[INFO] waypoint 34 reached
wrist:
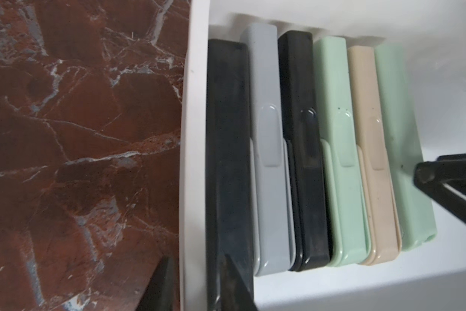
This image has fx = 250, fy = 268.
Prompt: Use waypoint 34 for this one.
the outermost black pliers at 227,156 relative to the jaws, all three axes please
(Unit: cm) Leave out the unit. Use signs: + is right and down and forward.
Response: (1.7, -1.2, 5.4)

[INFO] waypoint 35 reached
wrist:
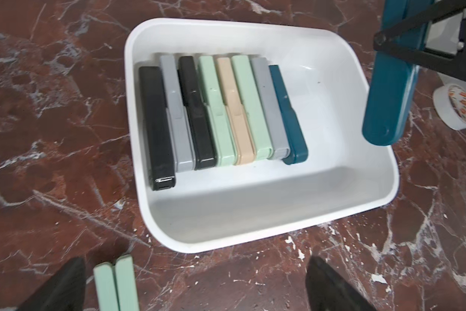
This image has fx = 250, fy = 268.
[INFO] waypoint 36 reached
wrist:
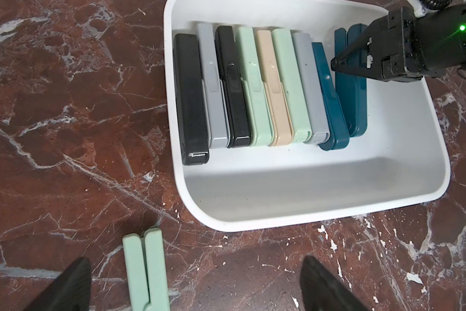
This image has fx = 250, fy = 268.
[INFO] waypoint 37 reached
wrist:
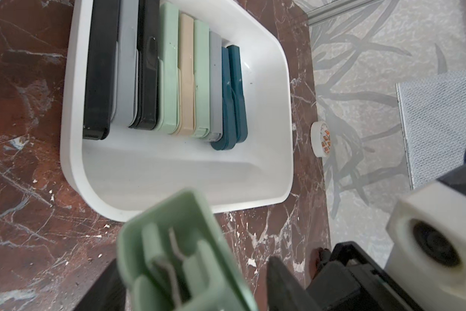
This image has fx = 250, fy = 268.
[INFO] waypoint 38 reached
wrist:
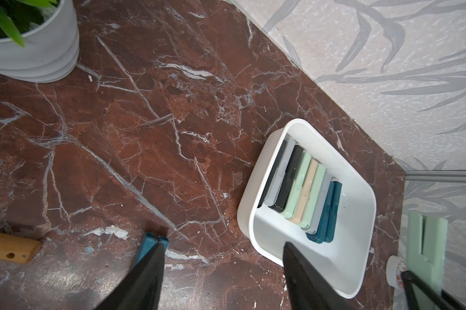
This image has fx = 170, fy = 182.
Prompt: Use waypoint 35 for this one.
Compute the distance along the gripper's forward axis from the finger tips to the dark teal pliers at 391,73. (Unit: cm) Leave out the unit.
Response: 17.1

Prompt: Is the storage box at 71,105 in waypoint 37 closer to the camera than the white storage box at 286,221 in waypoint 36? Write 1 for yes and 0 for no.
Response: 1

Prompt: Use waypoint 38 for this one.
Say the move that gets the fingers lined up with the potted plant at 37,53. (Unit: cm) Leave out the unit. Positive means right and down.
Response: (-17.3, -9.3)

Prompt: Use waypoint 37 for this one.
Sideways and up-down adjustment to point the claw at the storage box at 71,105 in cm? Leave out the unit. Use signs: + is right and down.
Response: (-8.5, -2.1)

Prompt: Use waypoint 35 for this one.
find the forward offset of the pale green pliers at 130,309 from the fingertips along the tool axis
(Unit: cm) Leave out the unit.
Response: 8.3

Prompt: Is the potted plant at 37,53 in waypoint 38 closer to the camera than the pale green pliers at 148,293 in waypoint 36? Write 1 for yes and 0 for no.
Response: 1

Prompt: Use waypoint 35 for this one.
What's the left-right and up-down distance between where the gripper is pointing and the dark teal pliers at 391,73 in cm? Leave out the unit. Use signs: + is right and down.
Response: (18.5, -2.2)

